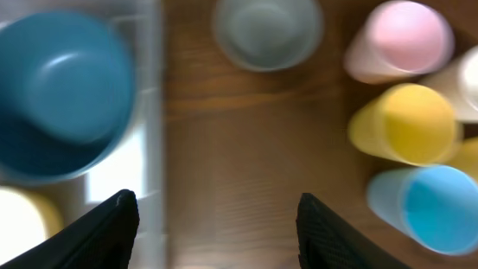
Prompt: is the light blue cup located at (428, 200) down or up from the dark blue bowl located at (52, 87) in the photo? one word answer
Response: down

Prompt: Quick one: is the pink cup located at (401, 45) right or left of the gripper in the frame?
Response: right

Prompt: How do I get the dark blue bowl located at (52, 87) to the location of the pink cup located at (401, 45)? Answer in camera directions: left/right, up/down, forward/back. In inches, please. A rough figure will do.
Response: right by 16 inches, then up by 2 inches, then back by 0 inches

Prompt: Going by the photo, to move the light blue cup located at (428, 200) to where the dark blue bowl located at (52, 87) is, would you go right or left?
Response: left

